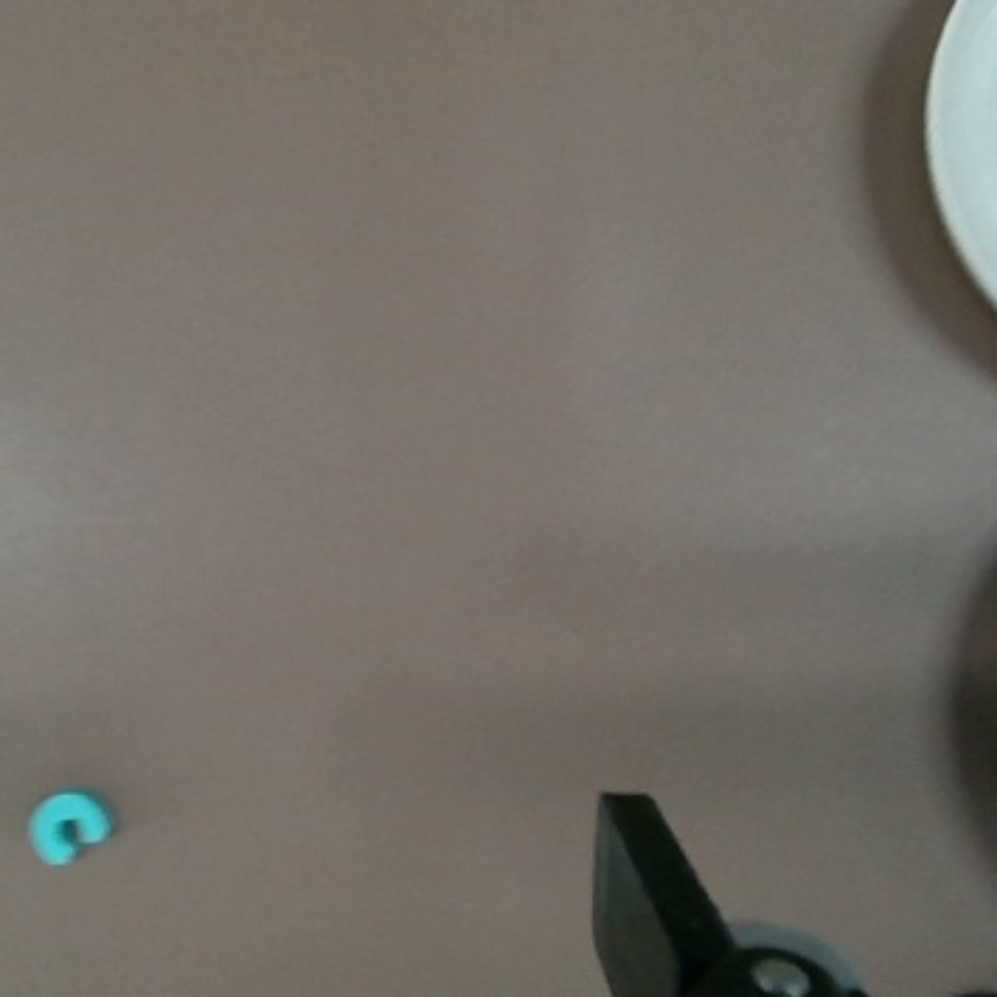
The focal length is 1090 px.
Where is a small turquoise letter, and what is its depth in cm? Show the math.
Pixel: (71, 827)
Endpoints: (34, 845), (103, 801)
Size in the image = sqrt((103 - 34)^2 + (845 - 801)^2) = 82 px
True size: about 2.8 cm
Depth = focal length * true size / size in the image = 1090 * 2.8 / 82 = 37.2 cm
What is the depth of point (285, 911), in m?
0.38
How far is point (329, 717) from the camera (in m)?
0.39
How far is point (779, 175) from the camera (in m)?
0.40
